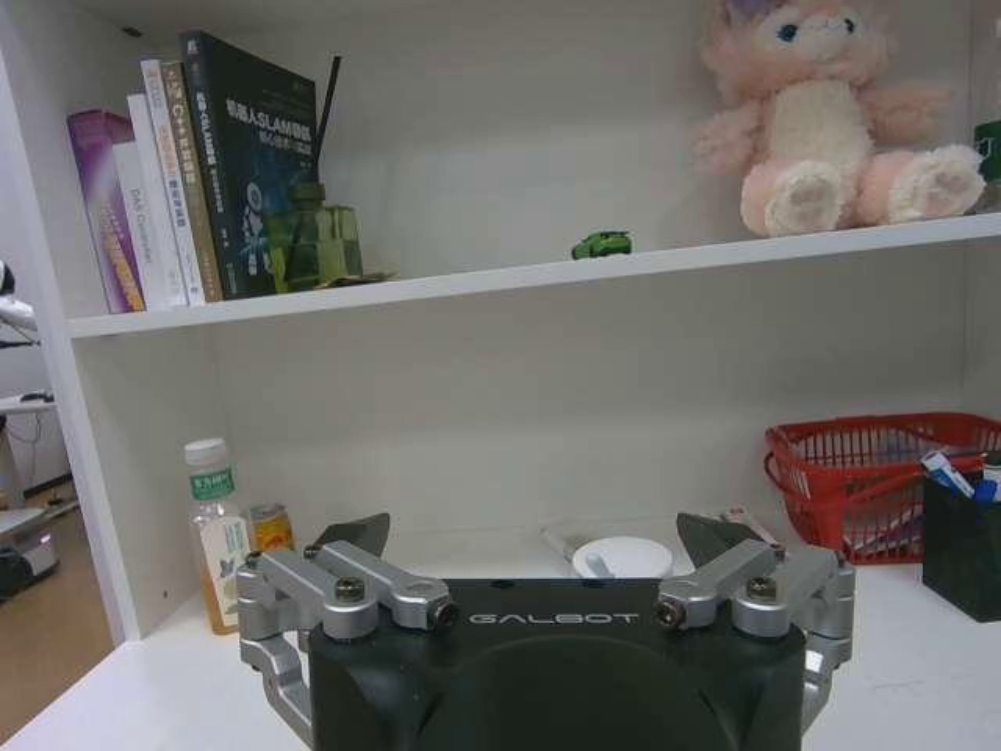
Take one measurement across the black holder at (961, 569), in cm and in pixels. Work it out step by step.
True span ~ 10.5 cm
Opposite edges: (961, 496), (961, 609)
Span in the image = 609 - 496 = 113 px
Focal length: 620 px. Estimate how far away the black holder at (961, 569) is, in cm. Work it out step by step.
Distance from the camera = focal length * true span / span in the image = 620 * 10.5 / 113 = 57.6 cm
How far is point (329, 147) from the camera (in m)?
0.777
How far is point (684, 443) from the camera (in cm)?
80.2
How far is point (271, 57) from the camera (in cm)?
76.2
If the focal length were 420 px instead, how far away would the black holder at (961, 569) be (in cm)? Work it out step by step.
Distance from the camera = focal length * true span / span in the image = 420 * 10.5 / 113 = 39.0 cm
